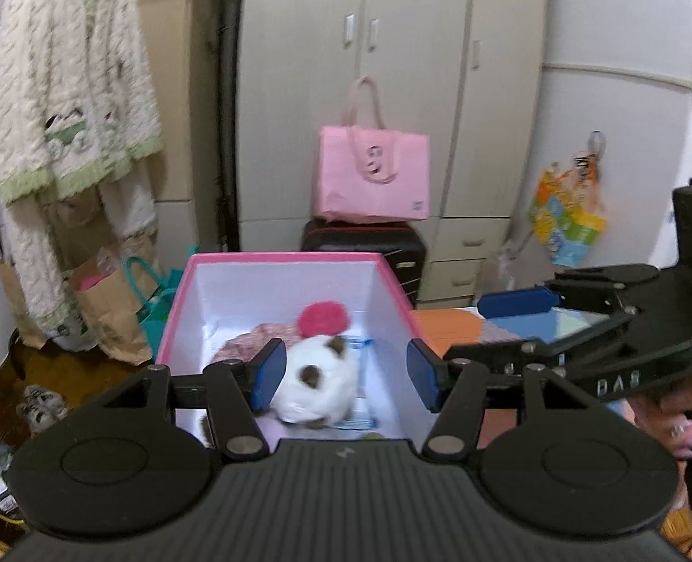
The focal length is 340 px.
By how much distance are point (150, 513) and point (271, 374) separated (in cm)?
8.8

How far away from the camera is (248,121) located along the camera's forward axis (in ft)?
2.864

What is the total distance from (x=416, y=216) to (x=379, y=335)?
26.39 inches

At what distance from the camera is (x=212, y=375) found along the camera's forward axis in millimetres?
96

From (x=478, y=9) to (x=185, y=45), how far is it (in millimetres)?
939

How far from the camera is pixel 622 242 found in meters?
0.733

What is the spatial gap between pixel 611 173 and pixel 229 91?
47.25 inches

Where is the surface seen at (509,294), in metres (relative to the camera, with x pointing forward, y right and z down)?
(0.218, 0.112, 0.010)

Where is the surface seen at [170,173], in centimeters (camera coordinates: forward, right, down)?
(99.9, -58.7, -35.5)

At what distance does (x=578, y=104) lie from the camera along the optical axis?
837 millimetres

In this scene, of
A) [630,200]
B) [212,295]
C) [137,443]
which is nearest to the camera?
[137,443]

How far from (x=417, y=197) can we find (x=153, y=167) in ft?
2.827

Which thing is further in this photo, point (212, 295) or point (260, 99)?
point (260, 99)

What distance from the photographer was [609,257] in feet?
2.582

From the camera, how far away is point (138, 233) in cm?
98.4

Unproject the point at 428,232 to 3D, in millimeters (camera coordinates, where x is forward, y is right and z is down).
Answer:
(1221, 300, -177)

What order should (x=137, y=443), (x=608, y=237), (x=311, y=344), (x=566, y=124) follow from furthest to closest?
(x=566, y=124), (x=608, y=237), (x=311, y=344), (x=137, y=443)

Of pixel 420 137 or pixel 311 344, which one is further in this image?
pixel 420 137

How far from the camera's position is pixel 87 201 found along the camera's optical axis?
2.989ft

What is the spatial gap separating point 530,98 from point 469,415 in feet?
4.375

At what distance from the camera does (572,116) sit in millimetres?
883

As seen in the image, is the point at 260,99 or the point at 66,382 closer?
the point at 260,99

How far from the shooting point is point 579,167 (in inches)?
32.78
